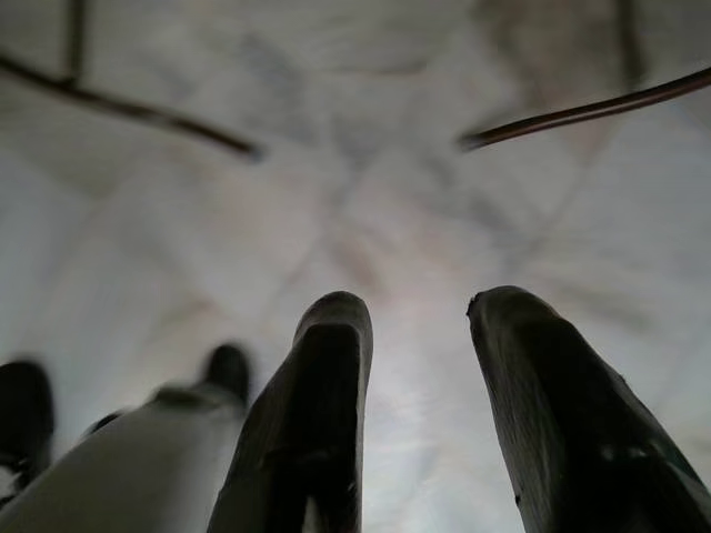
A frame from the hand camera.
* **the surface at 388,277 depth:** 66.8 cm.
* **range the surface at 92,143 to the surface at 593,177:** 83.9 cm.
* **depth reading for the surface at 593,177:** 78.2 cm.
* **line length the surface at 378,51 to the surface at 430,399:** 57.9 cm.
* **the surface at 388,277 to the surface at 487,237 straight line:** 18.4 cm.
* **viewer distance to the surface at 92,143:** 71.3 cm.
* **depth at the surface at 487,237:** 72.4 cm.
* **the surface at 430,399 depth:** 66.9 cm.
